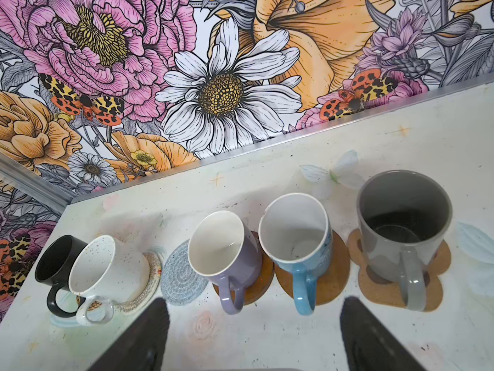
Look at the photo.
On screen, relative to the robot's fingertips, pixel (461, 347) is lower.
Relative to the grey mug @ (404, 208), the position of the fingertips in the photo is lower.
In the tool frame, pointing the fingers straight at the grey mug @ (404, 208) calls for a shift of 18 cm to the right and 8 cm down.
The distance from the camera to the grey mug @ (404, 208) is 29 cm.
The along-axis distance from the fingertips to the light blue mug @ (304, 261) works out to 12 cm.
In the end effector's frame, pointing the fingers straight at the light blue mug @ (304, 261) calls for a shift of 6 cm to the right and 10 cm down.
